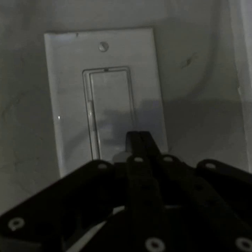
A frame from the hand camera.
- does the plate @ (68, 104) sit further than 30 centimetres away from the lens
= no
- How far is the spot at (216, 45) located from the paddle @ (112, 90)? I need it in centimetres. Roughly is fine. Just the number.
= 9
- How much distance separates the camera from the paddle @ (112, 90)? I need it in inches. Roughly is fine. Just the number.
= 7
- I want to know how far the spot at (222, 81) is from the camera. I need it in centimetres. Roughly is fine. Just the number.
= 21
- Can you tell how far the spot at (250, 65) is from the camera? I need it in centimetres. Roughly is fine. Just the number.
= 22
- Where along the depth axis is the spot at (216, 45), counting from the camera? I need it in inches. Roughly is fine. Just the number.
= 8
